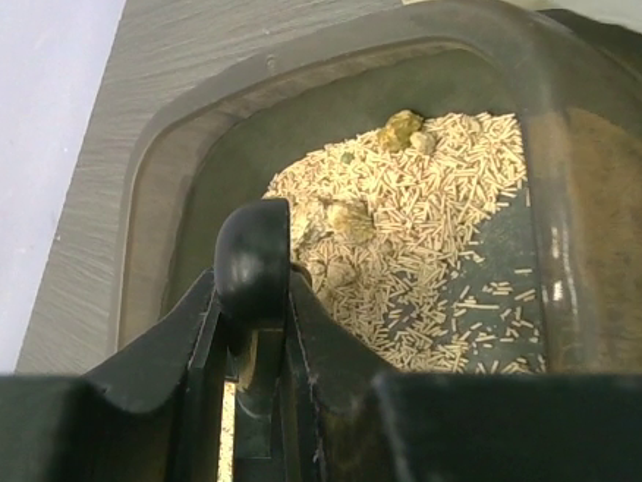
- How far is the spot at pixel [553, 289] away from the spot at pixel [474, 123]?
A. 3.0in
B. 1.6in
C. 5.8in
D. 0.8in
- C. 5.8in
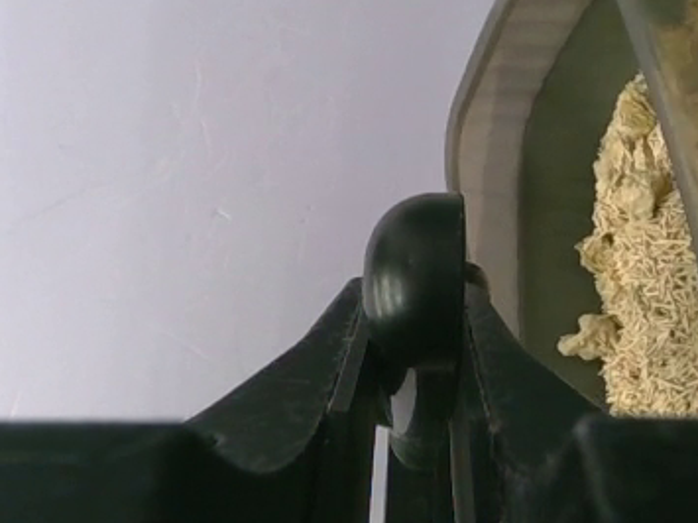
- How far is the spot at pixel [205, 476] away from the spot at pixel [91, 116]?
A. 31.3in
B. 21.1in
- A. 31.3in
